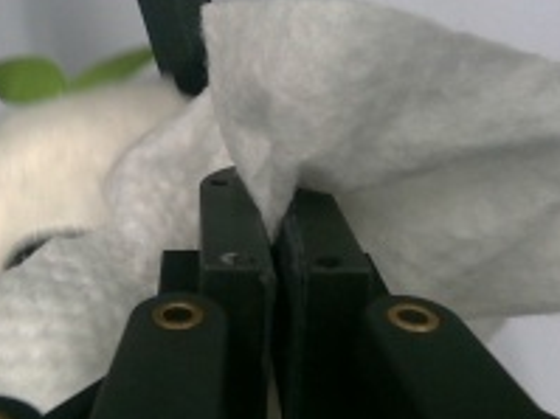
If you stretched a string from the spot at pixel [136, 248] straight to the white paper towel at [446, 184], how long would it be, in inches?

2 in.

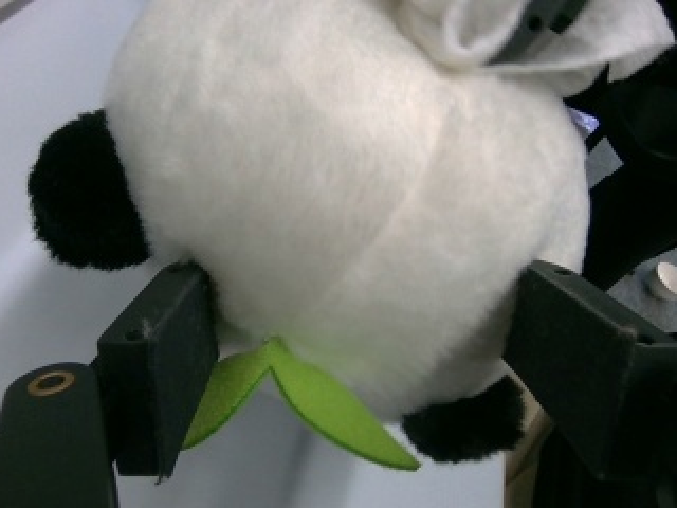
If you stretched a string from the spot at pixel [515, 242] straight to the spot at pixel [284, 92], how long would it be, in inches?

2 in.

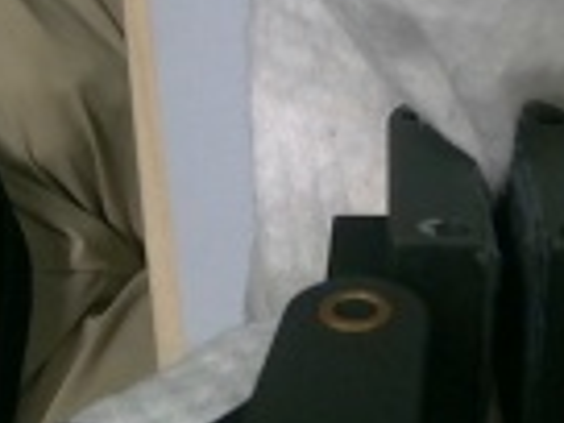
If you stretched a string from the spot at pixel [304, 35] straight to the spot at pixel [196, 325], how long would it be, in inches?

5 in.

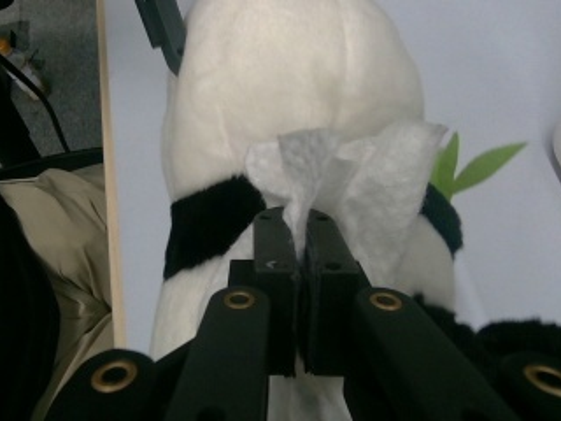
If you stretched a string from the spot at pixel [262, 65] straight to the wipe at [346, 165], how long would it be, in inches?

2 in.

